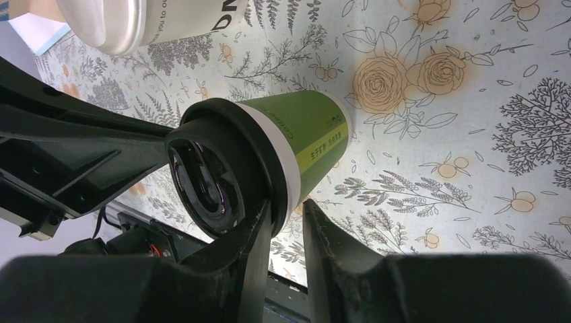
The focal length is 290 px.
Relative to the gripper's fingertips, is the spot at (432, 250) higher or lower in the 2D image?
lower
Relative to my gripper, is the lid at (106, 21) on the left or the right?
left
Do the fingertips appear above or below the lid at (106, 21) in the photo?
below
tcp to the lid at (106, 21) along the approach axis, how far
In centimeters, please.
~9.0 centimeters
